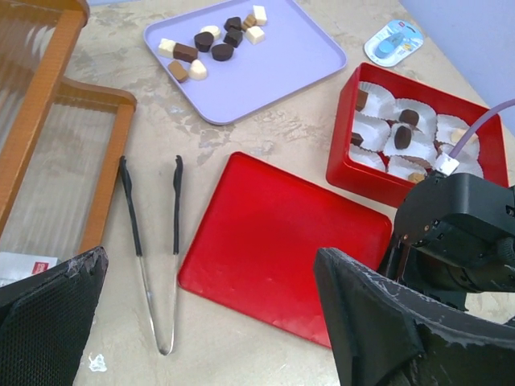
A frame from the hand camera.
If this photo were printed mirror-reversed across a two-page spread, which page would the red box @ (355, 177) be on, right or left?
left

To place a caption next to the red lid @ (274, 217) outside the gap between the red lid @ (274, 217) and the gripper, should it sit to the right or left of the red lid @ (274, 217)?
right

